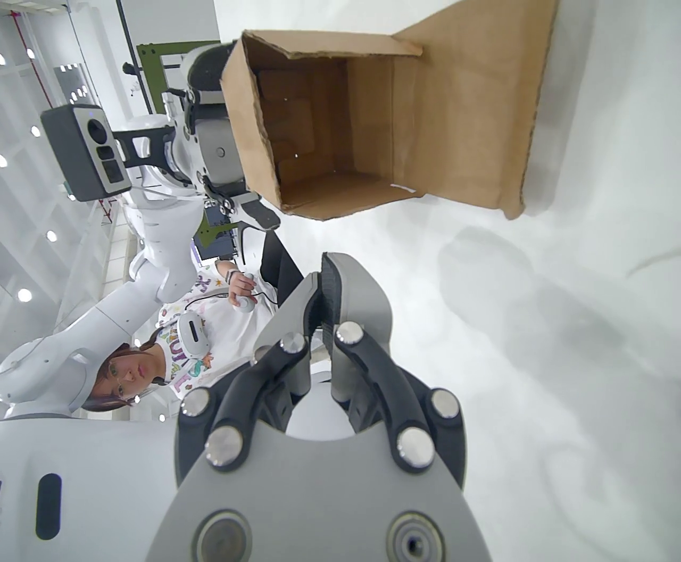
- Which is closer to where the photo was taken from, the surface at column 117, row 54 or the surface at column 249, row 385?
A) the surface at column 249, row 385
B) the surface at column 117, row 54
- A)
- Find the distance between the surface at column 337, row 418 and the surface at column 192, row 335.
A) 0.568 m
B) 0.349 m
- A)
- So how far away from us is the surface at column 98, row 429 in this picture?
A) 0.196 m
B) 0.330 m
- B)
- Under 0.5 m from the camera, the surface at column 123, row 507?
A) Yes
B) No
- A)
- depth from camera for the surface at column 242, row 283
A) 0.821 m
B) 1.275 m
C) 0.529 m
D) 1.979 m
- A)
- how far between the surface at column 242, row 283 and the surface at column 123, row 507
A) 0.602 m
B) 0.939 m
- A)
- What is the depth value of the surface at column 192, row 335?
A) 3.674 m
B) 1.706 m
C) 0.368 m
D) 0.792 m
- D)
